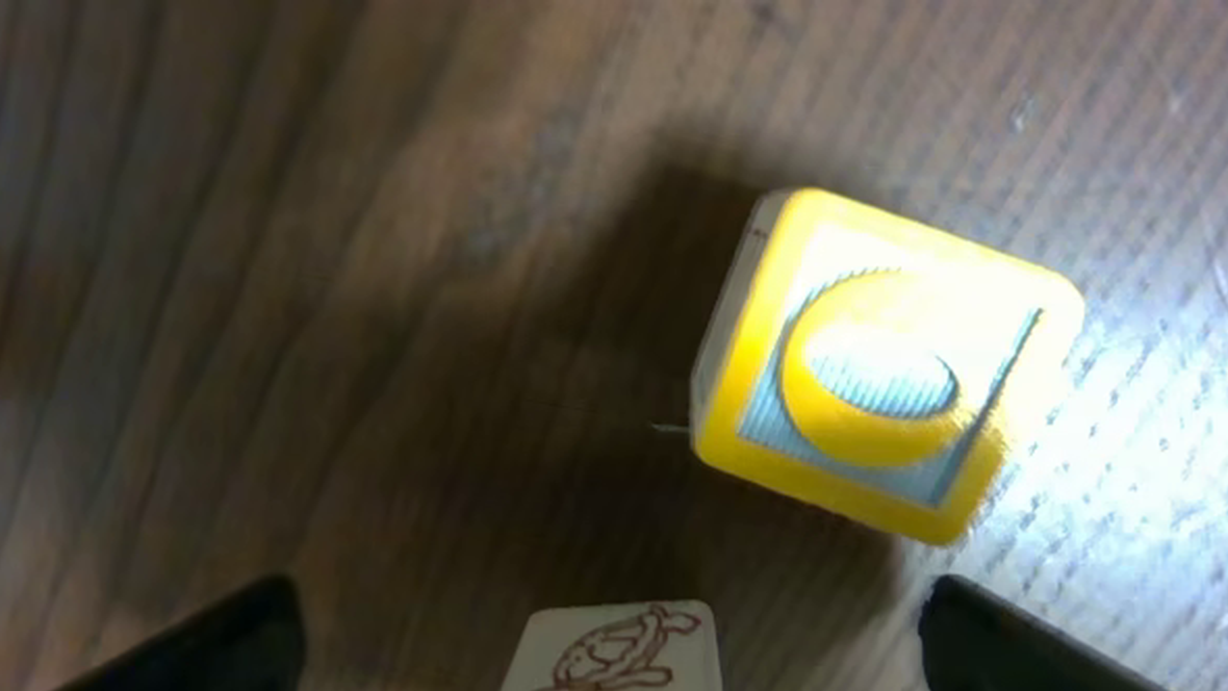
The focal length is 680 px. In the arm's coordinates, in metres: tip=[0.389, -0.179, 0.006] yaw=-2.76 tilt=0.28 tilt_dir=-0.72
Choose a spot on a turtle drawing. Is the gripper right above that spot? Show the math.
Turtle drawing: pixel (604, 664)
Where the gripper would land: (611, 570)
Offset right in the image ≈ 0.001 m
Offset up in the image ≈ -0.007 m
Image right, in the arm's axes = (cos(yaw), sin(yaw)) = (cos(-2.76), sin(-2.76)) = (-0.928, -0.372)
Image up, in the arm's axes = (-sin(yaw), cos(yaw)) = (0.372, -0.928)
Move = offset right × image right + offset up × image up = 0.001 × (-0.928, -0.372) + (-0.007) × (0.372, -0.928) = (-0.004, 0.006) m
Target = tip + move = (0.389, -0.179) + (-0.004, 0.006) = (0.385, -0.173) m
Length of the move = √((-0.004)² + 0.006²) = 0.007 m
Lined up (within 0.02 m)? 0.007 < 0.02, so yes
